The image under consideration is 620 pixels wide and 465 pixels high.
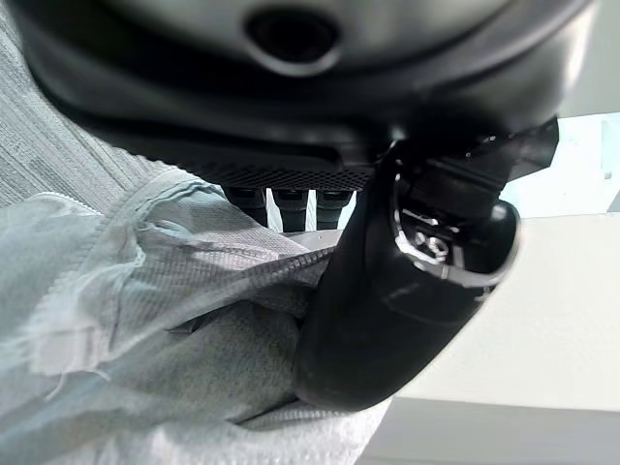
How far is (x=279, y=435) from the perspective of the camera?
0.079m

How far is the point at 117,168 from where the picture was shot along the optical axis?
77.3 cm

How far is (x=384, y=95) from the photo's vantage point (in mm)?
49

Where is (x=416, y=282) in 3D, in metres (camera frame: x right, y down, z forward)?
(0.016, 0.007, 0.052)

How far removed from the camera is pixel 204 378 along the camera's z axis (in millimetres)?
79

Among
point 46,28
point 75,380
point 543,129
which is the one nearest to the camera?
point 46,28

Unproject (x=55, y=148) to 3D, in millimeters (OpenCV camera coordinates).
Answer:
(-589, -212, 644)

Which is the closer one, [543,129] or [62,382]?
[543,129]

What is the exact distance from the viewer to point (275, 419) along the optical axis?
0.079 m

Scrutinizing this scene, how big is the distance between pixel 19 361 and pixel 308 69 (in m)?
0.126

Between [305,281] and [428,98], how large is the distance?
0.051 meters

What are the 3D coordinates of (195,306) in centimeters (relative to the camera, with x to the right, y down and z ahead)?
(-3.5, 1.7, 8.0)

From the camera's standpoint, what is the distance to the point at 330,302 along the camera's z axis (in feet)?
0.213

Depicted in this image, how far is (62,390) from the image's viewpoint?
8.8 centimetres

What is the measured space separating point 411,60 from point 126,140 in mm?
55

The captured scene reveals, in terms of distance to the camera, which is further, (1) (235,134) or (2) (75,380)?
(2) (75,380)

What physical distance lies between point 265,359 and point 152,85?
67 mm

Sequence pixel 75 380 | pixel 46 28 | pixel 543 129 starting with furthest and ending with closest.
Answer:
pixel 75 380
pixel 543 129
pixel 46 28

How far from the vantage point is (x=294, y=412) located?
0.262ft

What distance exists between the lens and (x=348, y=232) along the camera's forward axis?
0.200 ft

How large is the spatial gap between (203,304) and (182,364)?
0.018 metres

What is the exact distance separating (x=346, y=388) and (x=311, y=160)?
56 millimetres

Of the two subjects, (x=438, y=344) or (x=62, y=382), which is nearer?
(x=438, y=344)
